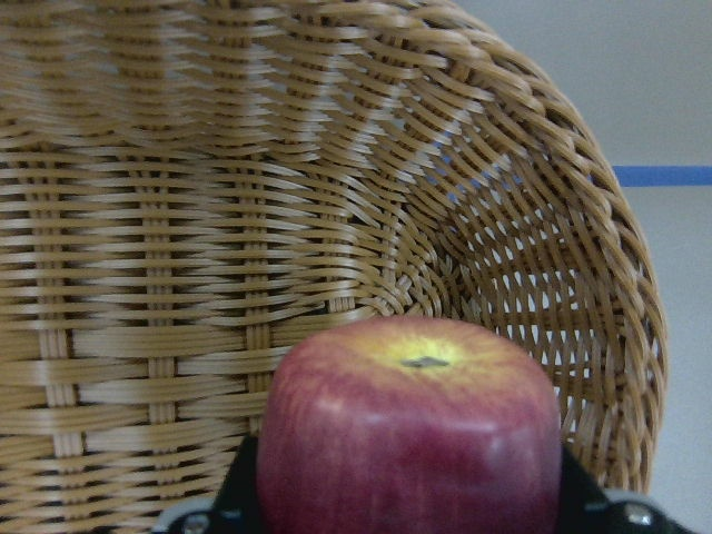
How far is the apple at pixel column 408, row 425 from me, looking through this camera? I need it in millimetres. No need to be exact. Tell me briefly.
=> Around 133 mm.
Move the end effector until it points at the apple at pixel column 408, row 425 — how far in each direction, sideways and vertical? I need it in millimetres. No need to be exact. Tell me briefly.
=> About 1 mm right and 20 mm up.
